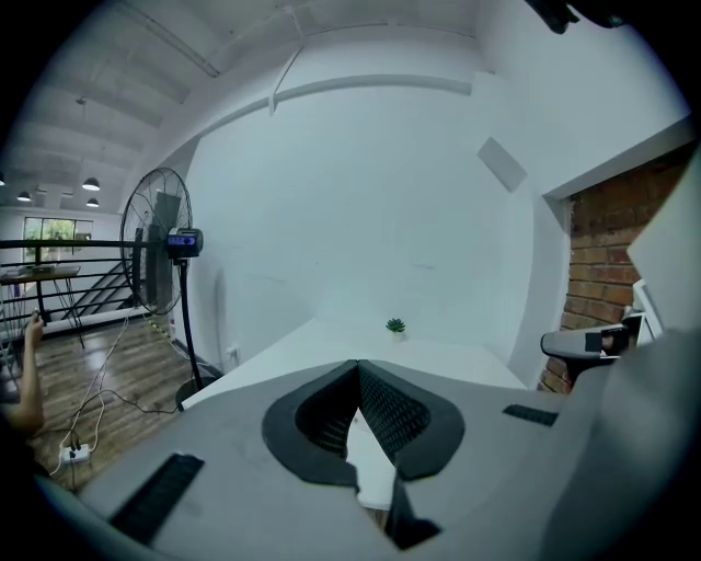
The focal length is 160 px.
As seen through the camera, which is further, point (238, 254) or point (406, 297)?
point (238, 254)

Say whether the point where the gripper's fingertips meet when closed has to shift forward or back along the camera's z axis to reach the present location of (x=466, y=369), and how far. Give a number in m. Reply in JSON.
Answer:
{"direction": "forward", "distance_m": 0.315}

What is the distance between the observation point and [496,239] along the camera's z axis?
0.559 meters

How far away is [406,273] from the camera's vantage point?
653mm

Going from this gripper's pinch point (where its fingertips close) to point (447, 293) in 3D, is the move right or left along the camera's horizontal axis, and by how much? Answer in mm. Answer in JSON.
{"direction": "right", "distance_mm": 370}

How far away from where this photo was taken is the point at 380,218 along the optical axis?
2.173 feet

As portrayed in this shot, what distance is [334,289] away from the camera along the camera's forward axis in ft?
2.371

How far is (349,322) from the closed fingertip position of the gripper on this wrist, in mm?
620

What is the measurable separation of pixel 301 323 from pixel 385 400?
0.764m

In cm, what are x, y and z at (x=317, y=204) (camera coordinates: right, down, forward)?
(-17.2, -35.7, 72.0)

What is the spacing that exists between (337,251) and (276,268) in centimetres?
33.5

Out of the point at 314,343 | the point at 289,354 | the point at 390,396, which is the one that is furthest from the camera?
the point at 314,343

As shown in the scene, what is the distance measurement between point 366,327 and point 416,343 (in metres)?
0.220

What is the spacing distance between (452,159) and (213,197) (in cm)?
147.7

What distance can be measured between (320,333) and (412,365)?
0.337 metres

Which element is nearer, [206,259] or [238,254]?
[238,254]

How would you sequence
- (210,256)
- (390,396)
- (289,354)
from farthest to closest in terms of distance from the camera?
(210,256) → (289,354) → (390,396)

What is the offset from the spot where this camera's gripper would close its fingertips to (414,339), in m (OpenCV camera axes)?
(0.239, 0.185, 0.525)

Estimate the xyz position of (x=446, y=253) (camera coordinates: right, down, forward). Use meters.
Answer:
(0.371, -0.110, 0.613)

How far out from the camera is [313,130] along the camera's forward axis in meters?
0.703

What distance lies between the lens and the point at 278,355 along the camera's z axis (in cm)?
41.2

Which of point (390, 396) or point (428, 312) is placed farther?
point (428, 312)

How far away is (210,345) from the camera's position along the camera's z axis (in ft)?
3.182

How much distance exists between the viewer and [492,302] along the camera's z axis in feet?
1.889

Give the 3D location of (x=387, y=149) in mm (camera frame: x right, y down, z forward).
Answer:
(151, -602, 633)

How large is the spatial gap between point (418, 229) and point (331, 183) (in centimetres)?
44.7

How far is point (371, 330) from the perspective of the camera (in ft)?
2.235
